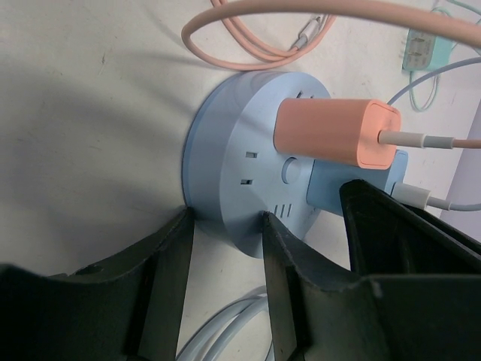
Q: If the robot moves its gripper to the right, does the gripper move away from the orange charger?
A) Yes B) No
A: B)
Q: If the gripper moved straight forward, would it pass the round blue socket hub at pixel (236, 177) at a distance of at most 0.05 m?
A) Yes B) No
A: A)
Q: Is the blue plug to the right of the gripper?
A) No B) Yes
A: B)
